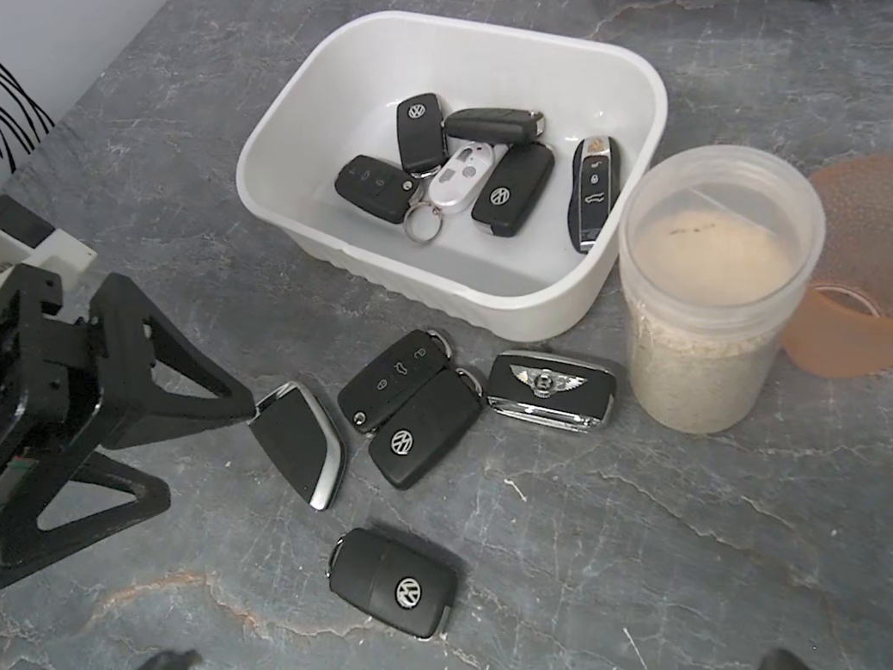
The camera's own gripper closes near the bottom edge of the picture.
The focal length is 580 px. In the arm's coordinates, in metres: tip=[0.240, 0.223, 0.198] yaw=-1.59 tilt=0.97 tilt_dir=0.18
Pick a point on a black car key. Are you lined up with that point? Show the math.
Black car key: at (395, 582)
Going straight down, the gripper lands at: (596, 660)
Gap right in the picture ≈ -0.092 m
Gap up in the picture ≈ 0.031 m
Picture right, in the arm's axes = (cos(yaw), sin(yaw)) = (cos(-1.59), sin(-1.59)) = (-0.019, -1.000)
Picture up, in the arm's axes = (-sin(yaw), cos(yaw)) = (1.000, -0.019)
Move = gap right × picture right + gap up × picture up = -0.092 × (-0.019, -1.000) + 0.031 × (1.000, -0.019) = (0.033, 0.091) m
New position = tip + move = (0.240, 0.223) + (0.033, 0.091) = (0.273, 0.314) m
Length of the move = √(0.033² + 0.091²) = 0.097 m
Lined up (within 0.02 m)? 0.097 ≥ 0.02, so no
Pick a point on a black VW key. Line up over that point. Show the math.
Black VW key: at (383, 385)
Going straight down, the gripper lands at: (596, 660)
Gap right in the picture ≈ -0.105 m
Gap up in the picture ≈ 0.128 m
Picture right, in the arm's axes = (cos(yaw), sin(yaw)) = (cos(-1.59), sin(-1.59)) = (-0.019, -1.000)
Picture up, in the arm's axes = (-sin(yaw), cos(yaw)) = (1.000, -0.019)
Move = gap right × picture right + gap up × picture up = -0.105 × (-0.019, -1.000) + 0.128 × (1.000, -0.019) = (0.130, 0.103) m
New position = tip + move = (0.240, 0.223) + (0.130, 0.103) = (0.370, 0.326) m
Length of the move = √(0.130² + 0.103²) = 0.166 m
Lined up to begin with (within 0.02 m)? 0.166 ≥ 0.02, so no
